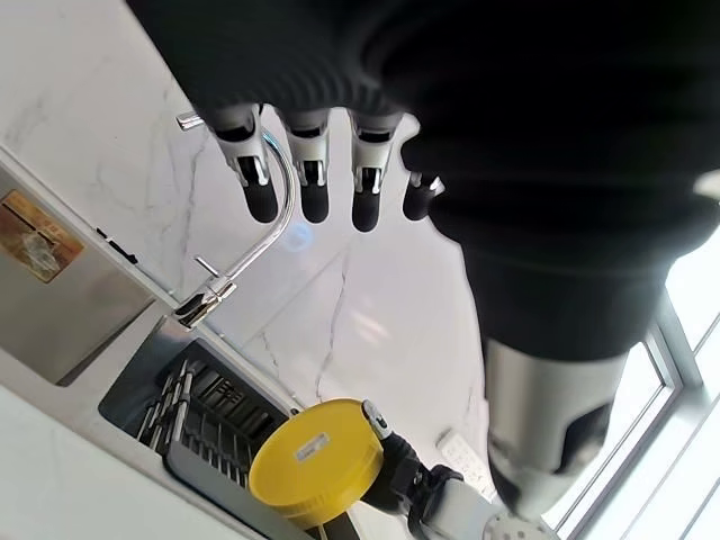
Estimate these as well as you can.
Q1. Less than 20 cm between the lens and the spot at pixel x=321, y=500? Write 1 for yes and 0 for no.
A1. 0

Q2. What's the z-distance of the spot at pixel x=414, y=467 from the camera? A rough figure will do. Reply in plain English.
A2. 36 cm from the camera.

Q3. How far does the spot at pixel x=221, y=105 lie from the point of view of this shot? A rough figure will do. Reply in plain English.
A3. Close to 8 cm.

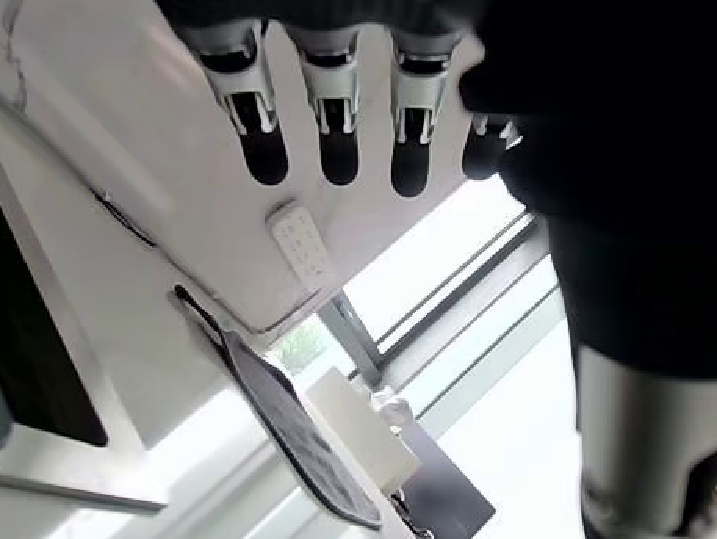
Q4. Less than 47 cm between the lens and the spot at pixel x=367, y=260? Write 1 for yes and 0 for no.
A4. 0

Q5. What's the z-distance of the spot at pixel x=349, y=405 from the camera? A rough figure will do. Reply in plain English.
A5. 107 cm from the camera.

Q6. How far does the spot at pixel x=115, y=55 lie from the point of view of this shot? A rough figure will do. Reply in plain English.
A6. Close to 57 cm.

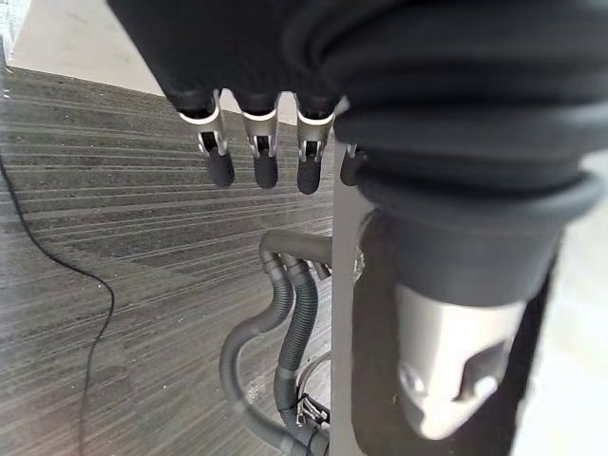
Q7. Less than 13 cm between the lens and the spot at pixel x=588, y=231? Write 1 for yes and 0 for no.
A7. 1

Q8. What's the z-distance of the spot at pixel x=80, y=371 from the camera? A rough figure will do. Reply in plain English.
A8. 60 cm from the camera.

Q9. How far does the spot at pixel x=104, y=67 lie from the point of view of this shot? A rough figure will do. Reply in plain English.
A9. Close to 48 cm.

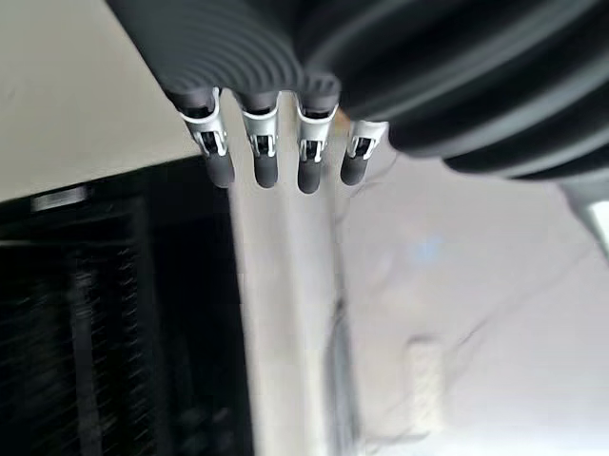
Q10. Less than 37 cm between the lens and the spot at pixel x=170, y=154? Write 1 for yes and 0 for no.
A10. 1

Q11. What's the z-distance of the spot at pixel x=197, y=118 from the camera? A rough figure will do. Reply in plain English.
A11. 11 cm from the camera.

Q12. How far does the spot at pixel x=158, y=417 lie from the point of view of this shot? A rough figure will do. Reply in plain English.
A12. Close to 31 cm.

